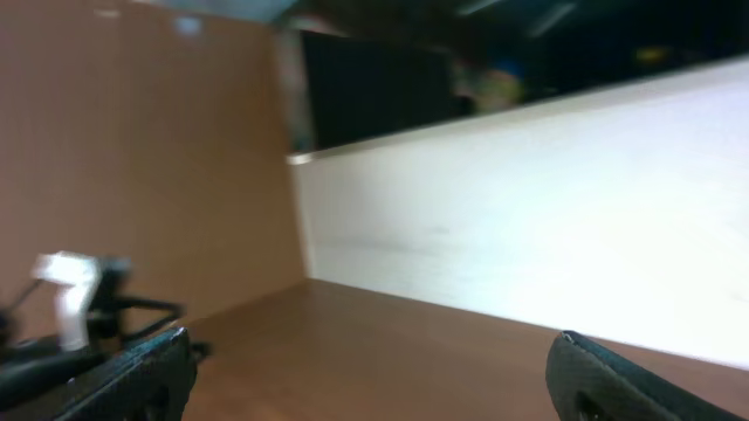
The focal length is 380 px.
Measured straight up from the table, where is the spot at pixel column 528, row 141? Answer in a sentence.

Its height is 32.3 centimetres.

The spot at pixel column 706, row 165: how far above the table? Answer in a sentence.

It's 26.3 centimetres up.

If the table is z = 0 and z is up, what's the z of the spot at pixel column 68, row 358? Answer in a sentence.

It's 19.5 centimetres up.

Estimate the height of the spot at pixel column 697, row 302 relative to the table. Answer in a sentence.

Its height is 7.7 centimetres.

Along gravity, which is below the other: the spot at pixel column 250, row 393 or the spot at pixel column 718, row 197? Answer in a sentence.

It's the spot at pixel column 250, row 393.

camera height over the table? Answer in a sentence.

It's 32.4 centimetres up.

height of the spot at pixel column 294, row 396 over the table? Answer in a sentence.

It's 0.0 centimetres up.

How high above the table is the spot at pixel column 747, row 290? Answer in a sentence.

Its height is 10.2 centimetres.

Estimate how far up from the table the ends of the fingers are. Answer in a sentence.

I'd estimate 27.9 centimetres.

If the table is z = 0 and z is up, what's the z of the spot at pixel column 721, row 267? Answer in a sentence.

Its height is 12.9 centimetres.

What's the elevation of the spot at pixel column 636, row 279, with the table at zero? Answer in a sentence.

Its height is 10.1 centimetres.

